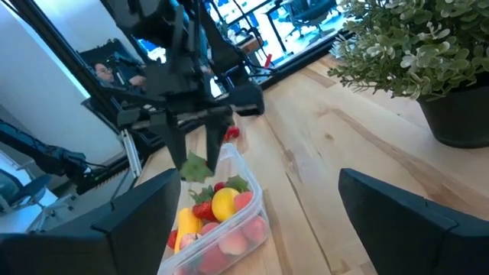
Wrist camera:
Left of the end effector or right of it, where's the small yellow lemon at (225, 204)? left
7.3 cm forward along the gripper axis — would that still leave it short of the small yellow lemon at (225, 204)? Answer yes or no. yes
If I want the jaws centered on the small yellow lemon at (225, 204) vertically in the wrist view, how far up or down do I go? down 13.6 cm
